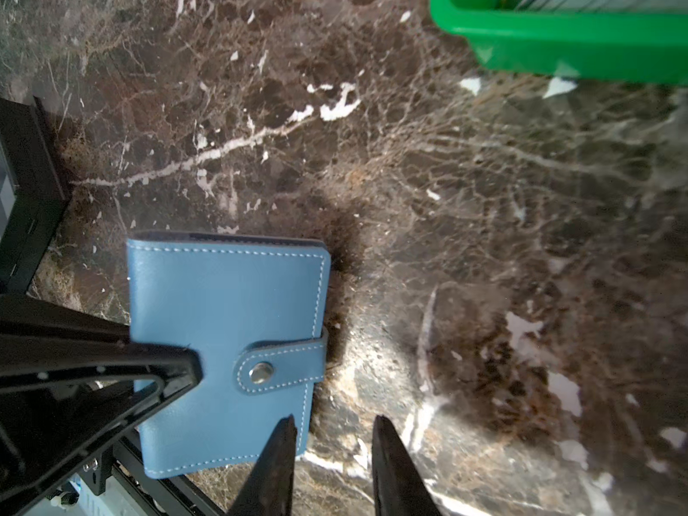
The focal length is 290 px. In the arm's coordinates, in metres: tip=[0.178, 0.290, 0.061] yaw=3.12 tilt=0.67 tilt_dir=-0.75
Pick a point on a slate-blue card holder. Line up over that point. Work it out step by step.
Slate-blue card holder: pixel (225, 321)
Where the gripper would land: (381, 378)
Error right in the image: about -0.048 m
Error up in the image: about 0.029 m
Image right, in the arm's axes = (cos(yaw), sin(yaw)) = (cos(3.12), sin(3.12)) = (-1.000, 0.022)
Image up, in the arm's axes = (-sin(yaw), cos(yaw)) = (-0.022, -1.000)
Move = error right * image right + error up * image up = -0.048 * (-1.000, 0.022) + 0.029 * (-0.022, -1.000) = (0.047, -0.030) m
New position = tip + move = (0.178, 0.290) + (0.047, -0.030) = (0.225, 0.260) m
Length of the move = sqrt(0.047^2 + (-0.030)^2) = 0.056 m
Lined up already (within 0.02 m)? 0.056 >= 0.02, so no
